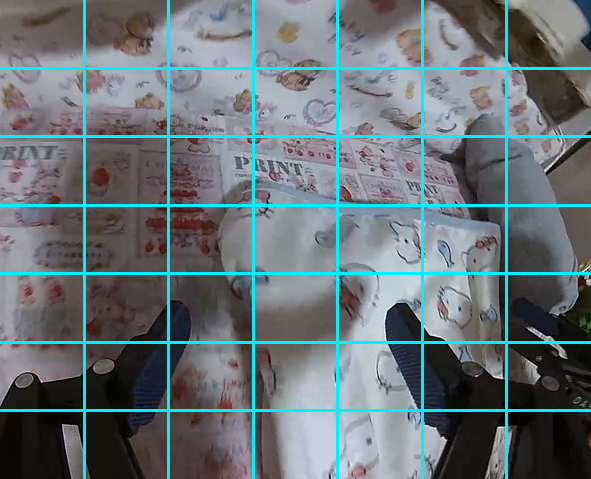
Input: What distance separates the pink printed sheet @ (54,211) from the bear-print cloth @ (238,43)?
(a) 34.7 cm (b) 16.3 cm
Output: (b) 16.3 cm
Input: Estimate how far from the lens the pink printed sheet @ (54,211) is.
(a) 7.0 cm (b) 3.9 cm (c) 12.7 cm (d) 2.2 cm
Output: (c) 12.7 cm
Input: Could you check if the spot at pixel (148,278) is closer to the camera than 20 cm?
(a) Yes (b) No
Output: (a) Yes
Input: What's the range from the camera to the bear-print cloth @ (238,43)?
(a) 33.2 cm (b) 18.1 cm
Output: (b) 18.1 cm
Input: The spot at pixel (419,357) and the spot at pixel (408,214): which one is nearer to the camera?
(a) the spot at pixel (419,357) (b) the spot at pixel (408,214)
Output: (a) the spot at pixel (419,357)
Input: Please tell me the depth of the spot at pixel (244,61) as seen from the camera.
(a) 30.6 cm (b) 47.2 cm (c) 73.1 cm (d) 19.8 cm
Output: (d) 19.8 cm
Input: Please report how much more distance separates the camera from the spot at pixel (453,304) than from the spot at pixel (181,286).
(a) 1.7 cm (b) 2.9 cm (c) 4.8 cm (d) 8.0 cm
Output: (d) 8.0 cm
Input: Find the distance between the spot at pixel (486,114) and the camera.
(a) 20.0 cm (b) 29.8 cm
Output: (b) 29.8 cm
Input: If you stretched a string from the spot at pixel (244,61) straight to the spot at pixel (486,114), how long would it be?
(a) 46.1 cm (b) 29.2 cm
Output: (b) 29.2 cm
